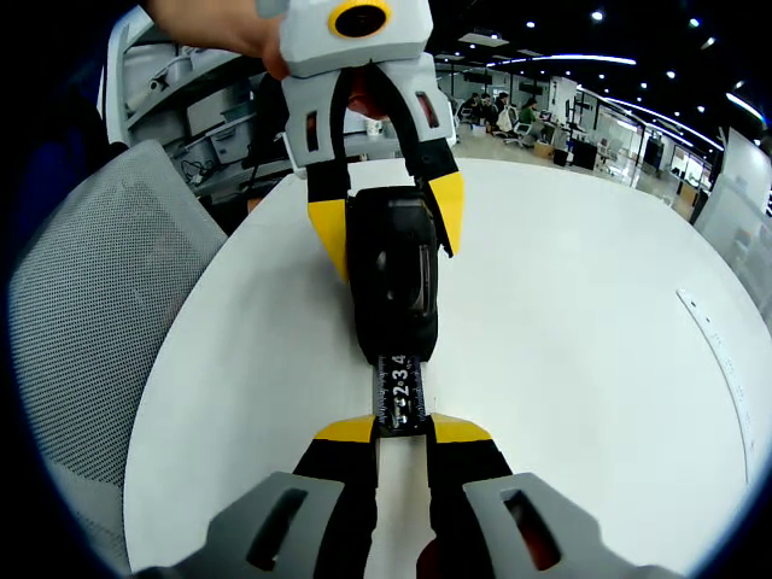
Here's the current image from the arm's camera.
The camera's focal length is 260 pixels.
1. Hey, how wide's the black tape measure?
2.3 centimetres.
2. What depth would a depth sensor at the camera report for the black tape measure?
11.6 centimetres.
